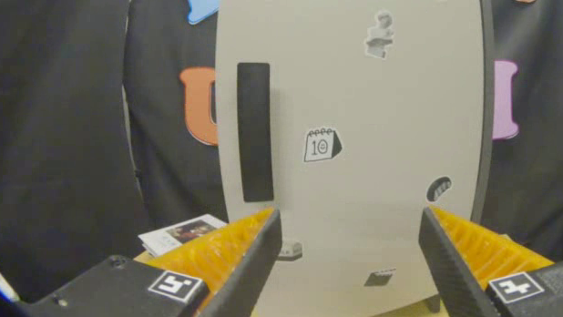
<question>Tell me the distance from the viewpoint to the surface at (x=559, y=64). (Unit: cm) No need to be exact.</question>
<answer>~66 cm</answer>
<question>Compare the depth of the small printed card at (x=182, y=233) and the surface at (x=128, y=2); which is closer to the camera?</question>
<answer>the small printed card at (x=182, y=233)</answer>
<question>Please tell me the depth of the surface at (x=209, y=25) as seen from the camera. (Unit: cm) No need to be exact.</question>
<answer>~95 cm</answer>
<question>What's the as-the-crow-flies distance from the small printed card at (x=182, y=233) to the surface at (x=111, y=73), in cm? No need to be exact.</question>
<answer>~73 cm</answer>
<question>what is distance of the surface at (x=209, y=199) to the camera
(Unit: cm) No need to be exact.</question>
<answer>~110 cm</answer>
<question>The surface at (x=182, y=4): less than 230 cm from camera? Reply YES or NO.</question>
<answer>YES</answer>
